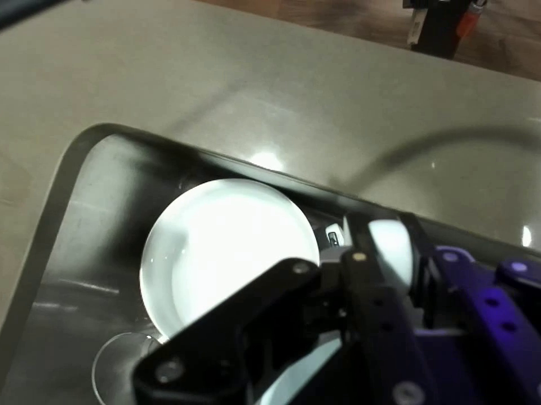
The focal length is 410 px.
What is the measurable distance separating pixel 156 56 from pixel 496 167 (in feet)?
0.738

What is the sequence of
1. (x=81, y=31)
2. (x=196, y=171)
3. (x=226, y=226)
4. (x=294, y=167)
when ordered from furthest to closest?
(x=196, y=171), (x=226, y=226), (x=81, y=31), (x=294, y=167)

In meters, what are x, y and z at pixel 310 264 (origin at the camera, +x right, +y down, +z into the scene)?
(0.012, 0.018, 0.122)

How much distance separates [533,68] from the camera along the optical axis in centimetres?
104.2

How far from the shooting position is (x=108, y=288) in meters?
0.398

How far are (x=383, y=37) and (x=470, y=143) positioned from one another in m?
1.087

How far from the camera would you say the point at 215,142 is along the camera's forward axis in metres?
0.267

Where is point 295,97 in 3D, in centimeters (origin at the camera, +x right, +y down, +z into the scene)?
(1.6, -6.5, 25.7)

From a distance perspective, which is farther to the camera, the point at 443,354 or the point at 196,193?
the point at 196,193

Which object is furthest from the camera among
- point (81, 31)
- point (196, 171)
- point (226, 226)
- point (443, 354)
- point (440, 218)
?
point (196, 171)

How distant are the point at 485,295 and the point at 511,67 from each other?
1192 mm

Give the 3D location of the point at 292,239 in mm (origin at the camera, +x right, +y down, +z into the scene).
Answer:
(20, 34, 372)

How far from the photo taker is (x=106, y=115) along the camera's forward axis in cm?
28.8

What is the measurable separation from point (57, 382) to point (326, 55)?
346 millimetres

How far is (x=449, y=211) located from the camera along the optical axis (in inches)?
8.99

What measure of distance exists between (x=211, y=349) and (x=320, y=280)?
0.131ft

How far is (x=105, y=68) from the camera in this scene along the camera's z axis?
292 mm

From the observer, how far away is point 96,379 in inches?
15.07

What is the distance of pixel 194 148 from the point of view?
0.271 m

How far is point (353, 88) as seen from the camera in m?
0.248

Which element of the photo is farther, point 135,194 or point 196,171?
point 196,171

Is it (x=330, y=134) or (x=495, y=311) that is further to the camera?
(x=330, y=134)

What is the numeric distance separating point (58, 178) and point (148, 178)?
4.29 inches
